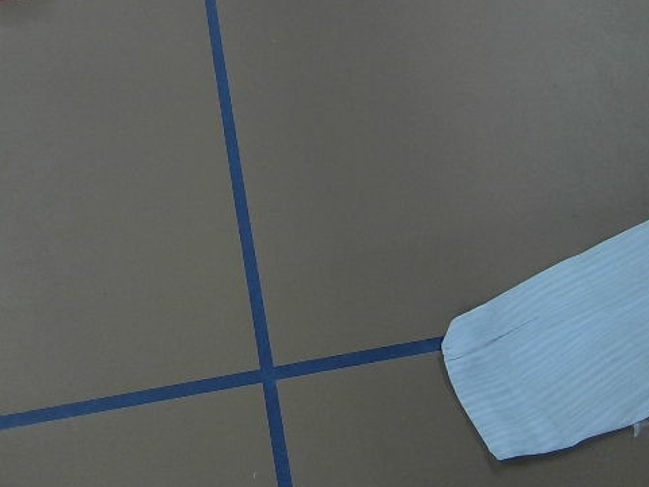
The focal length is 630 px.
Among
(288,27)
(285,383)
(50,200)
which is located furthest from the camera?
(288,27)

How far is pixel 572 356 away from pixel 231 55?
380mm

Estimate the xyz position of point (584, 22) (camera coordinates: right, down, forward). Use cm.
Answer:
(23.3, -19.8, 57.5)

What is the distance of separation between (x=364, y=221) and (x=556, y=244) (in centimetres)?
15.0

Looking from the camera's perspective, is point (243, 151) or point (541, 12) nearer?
point (243, 151)

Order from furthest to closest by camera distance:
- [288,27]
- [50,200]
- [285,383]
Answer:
[288,27], [50,200], [285,383]

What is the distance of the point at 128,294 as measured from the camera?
0.49 meters

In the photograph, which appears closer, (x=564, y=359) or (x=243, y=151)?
(x=564, y=359)

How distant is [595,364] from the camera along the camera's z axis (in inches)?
18.30

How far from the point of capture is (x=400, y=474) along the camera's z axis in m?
0.44

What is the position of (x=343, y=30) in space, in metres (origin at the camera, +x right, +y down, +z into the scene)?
(0.017, -0.194, 0.576)

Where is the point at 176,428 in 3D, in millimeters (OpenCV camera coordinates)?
(-108, 135, 451)

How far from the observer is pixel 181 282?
1.610 ft

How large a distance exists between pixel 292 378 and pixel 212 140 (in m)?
0.21

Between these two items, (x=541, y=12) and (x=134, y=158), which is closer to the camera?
(x=134, y=158)

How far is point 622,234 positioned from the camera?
502mm

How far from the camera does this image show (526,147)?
1.740ft

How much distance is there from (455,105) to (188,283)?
271 mm

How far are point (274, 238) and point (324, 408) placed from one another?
5.47 inches

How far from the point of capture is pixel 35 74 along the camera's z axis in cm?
56.3

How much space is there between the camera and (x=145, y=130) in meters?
0.54

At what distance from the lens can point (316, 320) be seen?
0.48 metres

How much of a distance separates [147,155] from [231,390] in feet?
0.70
